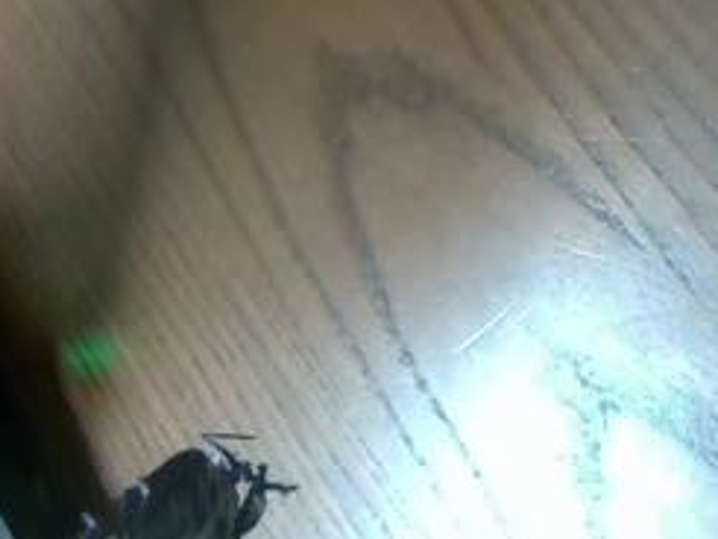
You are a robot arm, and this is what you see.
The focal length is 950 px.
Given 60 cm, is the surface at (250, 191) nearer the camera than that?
yep
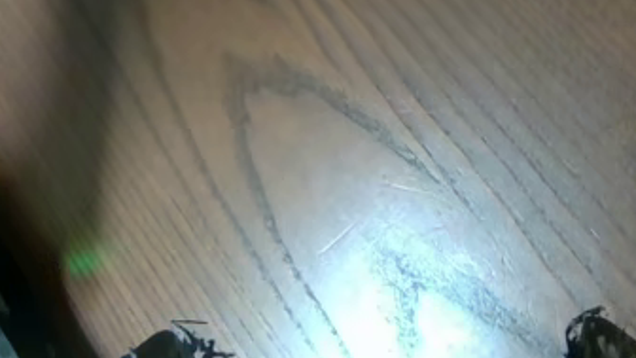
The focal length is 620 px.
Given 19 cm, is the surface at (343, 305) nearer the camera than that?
nope
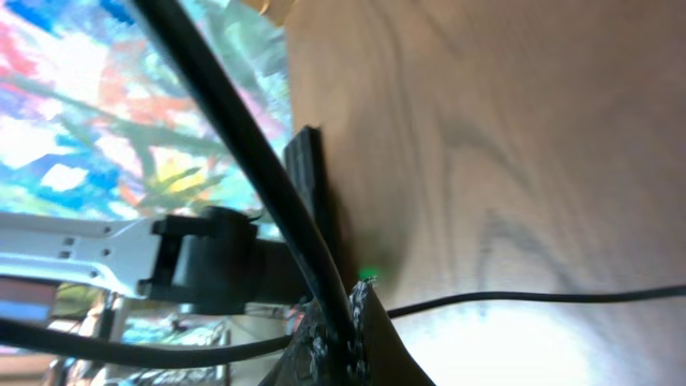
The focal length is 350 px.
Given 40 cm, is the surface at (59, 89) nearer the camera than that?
nope
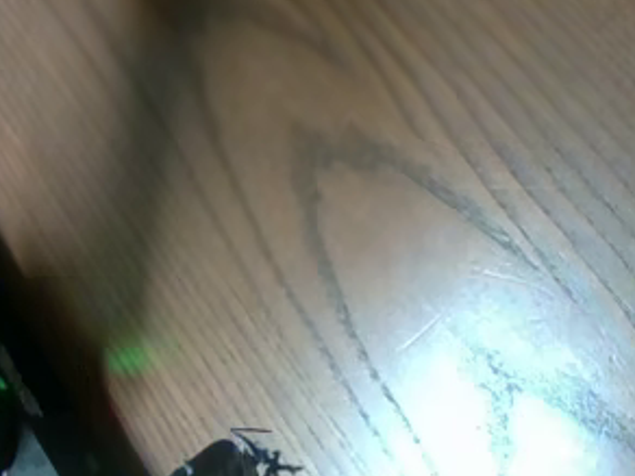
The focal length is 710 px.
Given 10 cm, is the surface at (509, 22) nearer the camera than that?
nope
